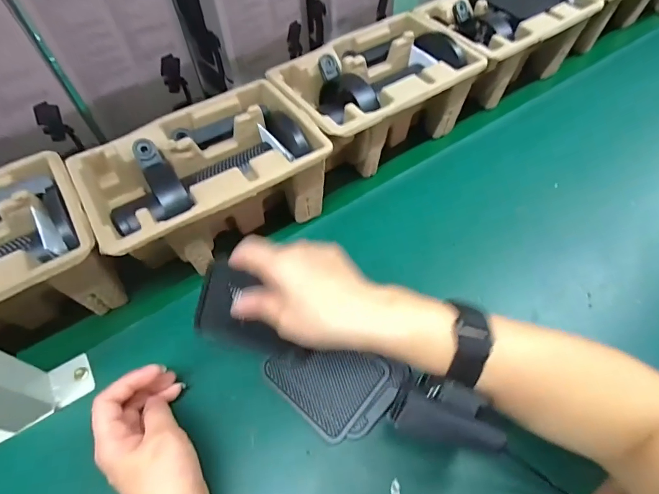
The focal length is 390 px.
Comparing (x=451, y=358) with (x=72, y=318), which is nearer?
(x=451, y=358)

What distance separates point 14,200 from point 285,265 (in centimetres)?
26.9

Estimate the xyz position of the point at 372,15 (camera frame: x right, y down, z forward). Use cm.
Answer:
(6.7, -35.5, 59.5)

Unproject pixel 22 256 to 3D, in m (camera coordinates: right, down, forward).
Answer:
(-0.246, 0.008, 0.311)

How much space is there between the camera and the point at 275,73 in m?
0.444

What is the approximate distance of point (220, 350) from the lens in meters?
0.374

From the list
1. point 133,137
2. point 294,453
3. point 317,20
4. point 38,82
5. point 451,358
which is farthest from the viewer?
point 317,20

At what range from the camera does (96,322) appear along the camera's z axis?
15.82 inches

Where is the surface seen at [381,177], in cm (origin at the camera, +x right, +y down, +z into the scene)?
(6.8, -9.3, 51.5)

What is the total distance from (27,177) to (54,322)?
0.485 ft

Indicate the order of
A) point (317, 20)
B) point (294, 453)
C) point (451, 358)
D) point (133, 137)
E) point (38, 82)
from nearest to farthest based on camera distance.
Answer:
1. point (451, 358)
2. point (294, 453)
3. point (133, 137)
4. point (38, 82)
5. point (317, 20)

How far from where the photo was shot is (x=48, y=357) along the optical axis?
0.367m

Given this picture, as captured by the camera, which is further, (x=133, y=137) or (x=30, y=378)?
(x=133, y=137)

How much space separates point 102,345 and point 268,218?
0.213m

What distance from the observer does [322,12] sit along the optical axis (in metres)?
0.542

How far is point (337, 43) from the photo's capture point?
1.605 feet

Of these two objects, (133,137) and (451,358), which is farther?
(133,137)

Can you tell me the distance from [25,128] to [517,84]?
68.0cm

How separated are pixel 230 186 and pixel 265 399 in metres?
0.194

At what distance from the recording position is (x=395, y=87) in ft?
1.404

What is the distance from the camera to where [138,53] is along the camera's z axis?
1.583ft

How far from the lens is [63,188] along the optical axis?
1.169 ft

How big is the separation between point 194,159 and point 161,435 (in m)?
0.264
